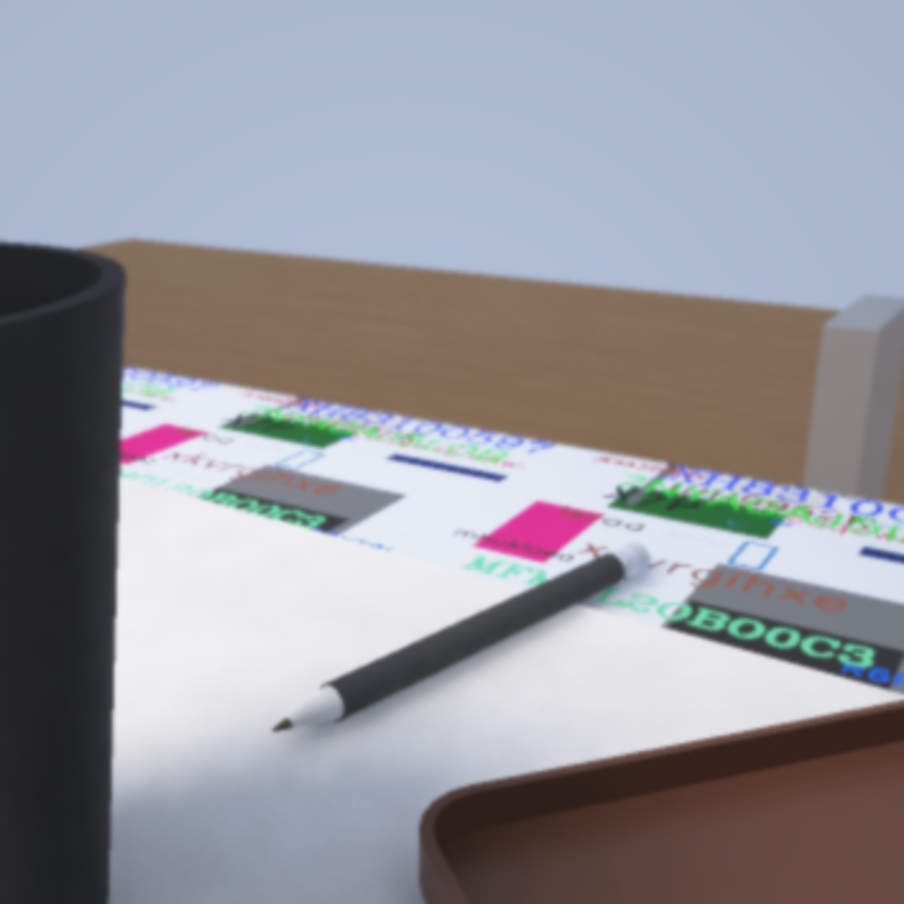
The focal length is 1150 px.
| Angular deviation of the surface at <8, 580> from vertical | 7° |
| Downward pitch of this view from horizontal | 19° |
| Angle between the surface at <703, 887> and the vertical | 90° |
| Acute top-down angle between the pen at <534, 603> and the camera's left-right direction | 46° |
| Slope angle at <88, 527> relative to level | 83° |
